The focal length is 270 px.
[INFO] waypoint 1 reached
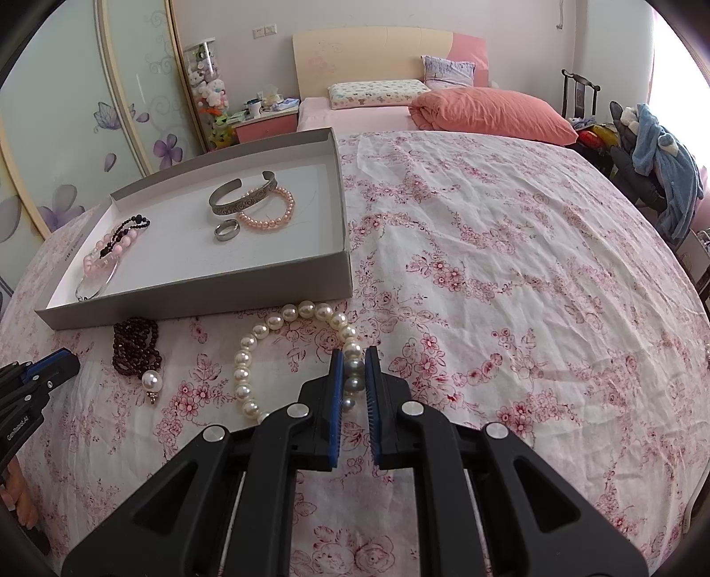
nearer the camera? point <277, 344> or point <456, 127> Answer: point <277, 344>
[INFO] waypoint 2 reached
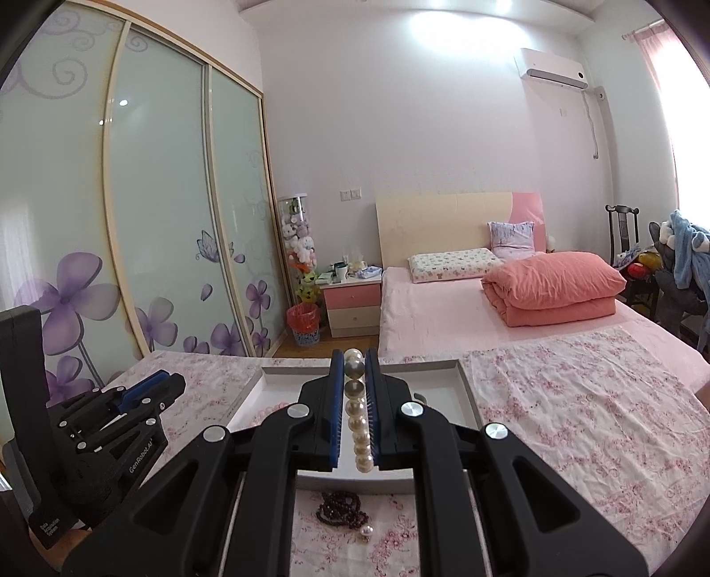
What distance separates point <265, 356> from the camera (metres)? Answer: 1.904 meters
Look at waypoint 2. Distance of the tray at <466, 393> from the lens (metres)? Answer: 0.324 meters
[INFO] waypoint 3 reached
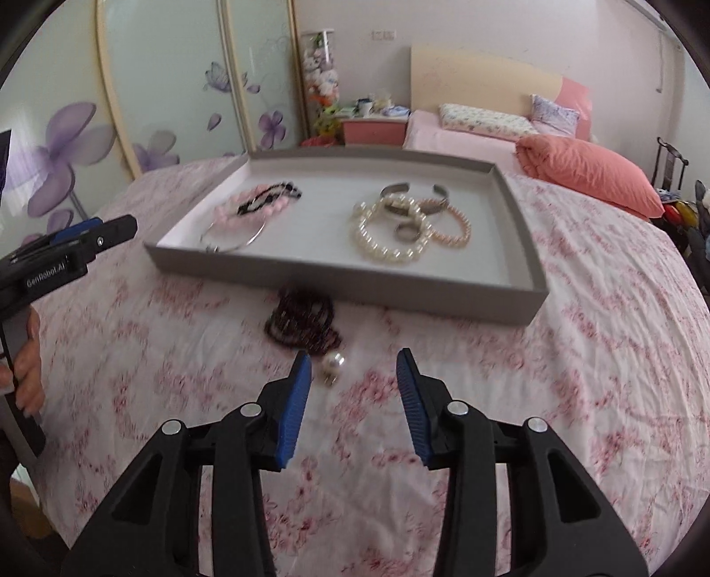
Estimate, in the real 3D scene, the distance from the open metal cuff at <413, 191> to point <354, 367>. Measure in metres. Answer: 0.202 meters
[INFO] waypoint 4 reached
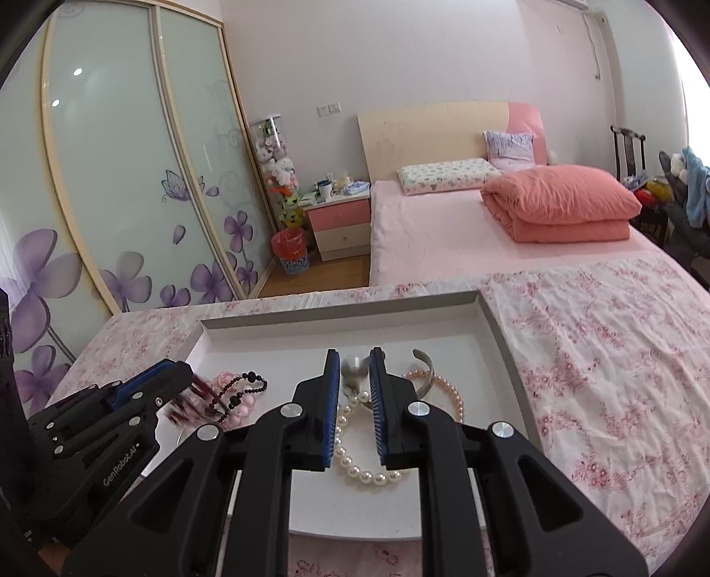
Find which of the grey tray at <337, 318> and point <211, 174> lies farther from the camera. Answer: point <211, 174>
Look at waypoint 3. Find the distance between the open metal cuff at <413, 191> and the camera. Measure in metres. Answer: 0.273 meters
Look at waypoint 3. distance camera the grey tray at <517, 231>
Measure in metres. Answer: 0.194 meters
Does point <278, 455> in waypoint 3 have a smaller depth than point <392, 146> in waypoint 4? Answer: yes
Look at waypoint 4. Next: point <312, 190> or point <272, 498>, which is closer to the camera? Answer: point <272, 498>
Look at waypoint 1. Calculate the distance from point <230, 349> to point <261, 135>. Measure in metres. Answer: 1.884 meters
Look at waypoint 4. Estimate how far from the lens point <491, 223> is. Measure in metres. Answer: 1.095 meters
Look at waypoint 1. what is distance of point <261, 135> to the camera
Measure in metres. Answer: 1.579 meters
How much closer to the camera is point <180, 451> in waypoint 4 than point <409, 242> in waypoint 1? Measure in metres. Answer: 0.126 meters
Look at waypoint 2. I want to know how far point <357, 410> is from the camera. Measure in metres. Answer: 0.112 meters
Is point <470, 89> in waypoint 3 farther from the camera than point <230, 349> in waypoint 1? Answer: yes
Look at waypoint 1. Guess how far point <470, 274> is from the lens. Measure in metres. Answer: 0.157 meters
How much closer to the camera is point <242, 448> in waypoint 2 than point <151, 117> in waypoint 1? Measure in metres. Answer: 1.018 meters
